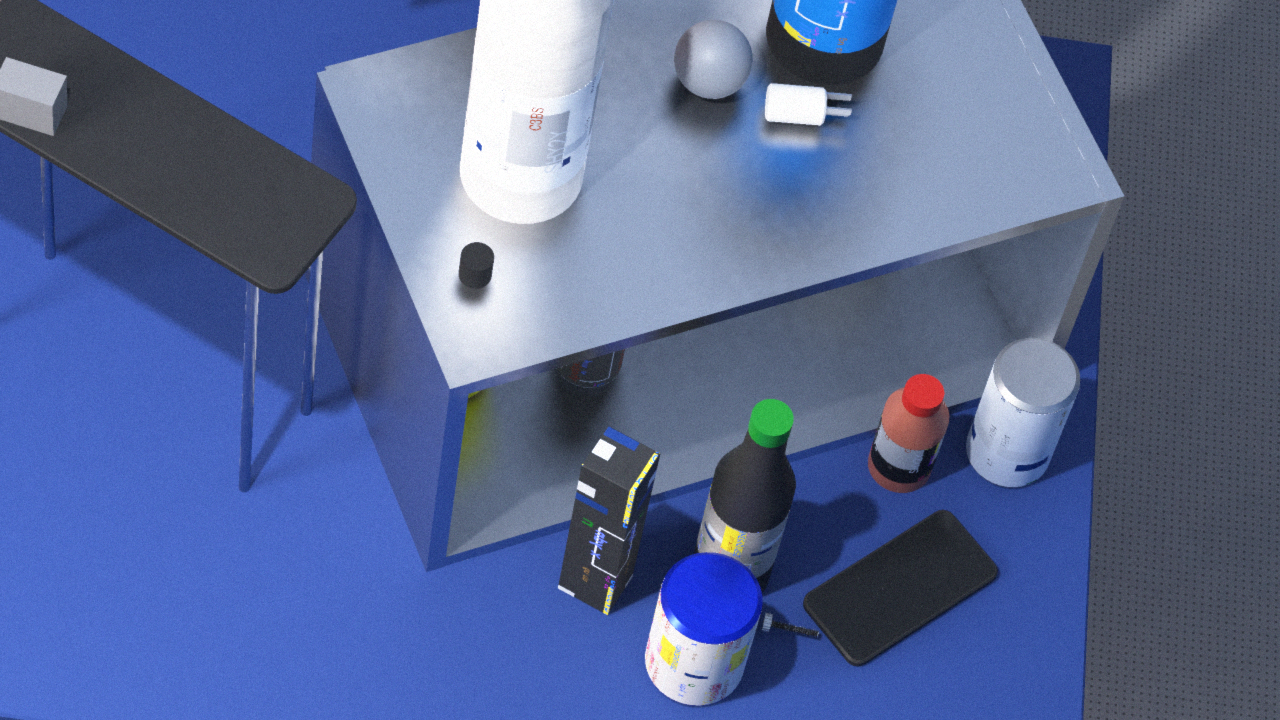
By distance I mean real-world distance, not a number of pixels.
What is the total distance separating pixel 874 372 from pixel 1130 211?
1013 mm

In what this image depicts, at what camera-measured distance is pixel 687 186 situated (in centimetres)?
275.9

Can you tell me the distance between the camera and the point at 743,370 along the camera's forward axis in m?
2.99

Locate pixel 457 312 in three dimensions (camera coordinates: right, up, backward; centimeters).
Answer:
(-12.7, 3.3, -268.4)

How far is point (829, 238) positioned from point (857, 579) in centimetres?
30.0

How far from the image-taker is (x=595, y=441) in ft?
9.64

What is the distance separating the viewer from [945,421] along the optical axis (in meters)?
2.90

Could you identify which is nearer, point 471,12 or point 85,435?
point 85,435

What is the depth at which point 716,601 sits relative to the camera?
2.77 m

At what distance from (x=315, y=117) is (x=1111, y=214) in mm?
584

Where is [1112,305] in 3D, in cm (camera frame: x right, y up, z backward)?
(47.5, 5.5, -388.4)

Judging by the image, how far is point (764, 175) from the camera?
277.1 cm

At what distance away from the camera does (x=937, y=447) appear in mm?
2918

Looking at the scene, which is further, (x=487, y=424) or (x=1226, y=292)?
(x=1226, y=292)

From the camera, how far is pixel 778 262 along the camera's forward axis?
107.65 inches

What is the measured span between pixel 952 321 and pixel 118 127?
2.339ft

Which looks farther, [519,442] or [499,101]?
[519,442]
